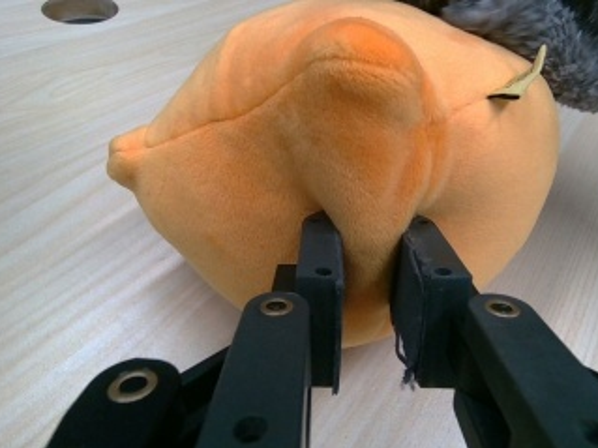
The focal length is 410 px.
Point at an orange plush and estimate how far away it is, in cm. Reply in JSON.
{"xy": [330, 117], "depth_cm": 8.2}
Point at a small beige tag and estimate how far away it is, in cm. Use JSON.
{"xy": [510, 92], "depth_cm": 9.8}
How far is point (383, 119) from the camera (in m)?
0.08
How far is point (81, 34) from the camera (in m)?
0.27
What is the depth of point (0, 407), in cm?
12.6
